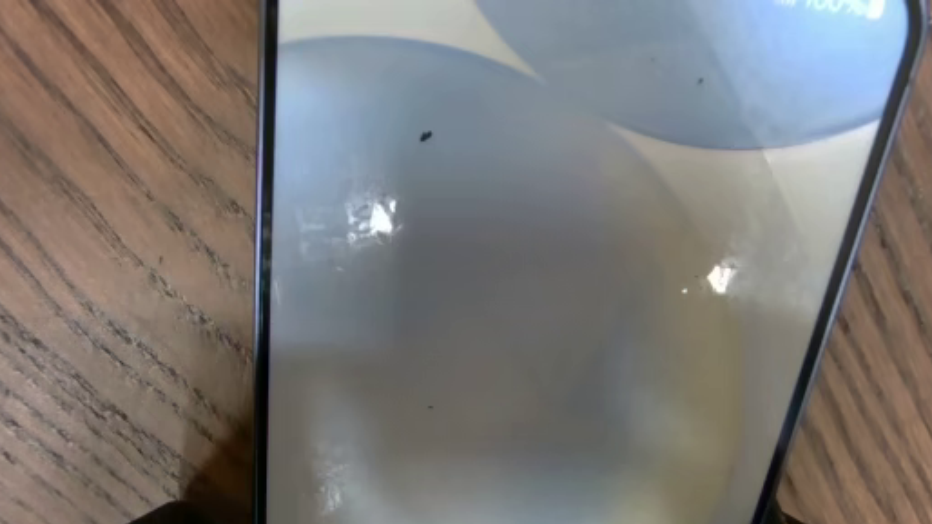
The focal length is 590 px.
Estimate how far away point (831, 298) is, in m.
0.087
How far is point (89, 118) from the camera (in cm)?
7.8
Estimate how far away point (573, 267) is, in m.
0.084
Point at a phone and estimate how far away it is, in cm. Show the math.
Location: (572, 173)
Edge pixels: (256, 325), (829, 325)
Apparent span = 829 − 256 = 573 px
Physical span ≈ 8.5 cm
Depth = focal length × physical span / apparent span = 590 × 8.5 / 573 = 8.8 cm
